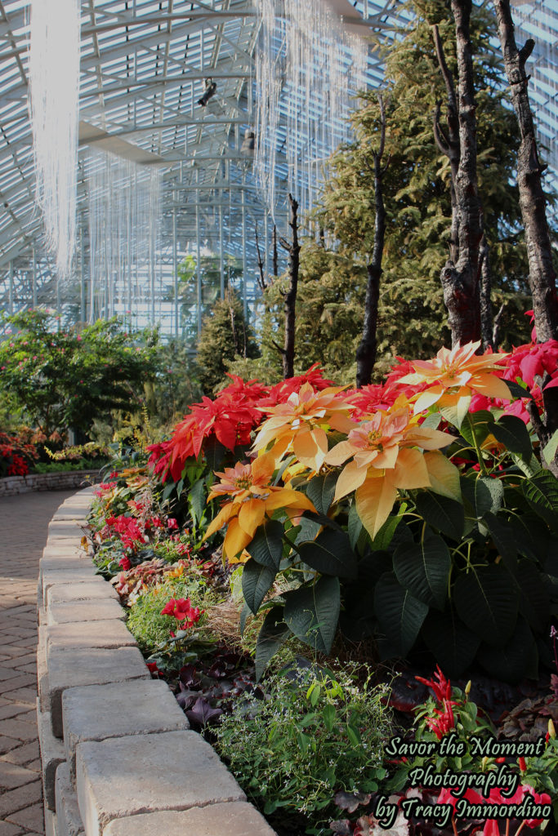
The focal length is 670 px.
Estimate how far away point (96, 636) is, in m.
1.751
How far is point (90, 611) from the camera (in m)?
1.967
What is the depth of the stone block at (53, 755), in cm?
153.3
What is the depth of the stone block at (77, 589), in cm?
221.5
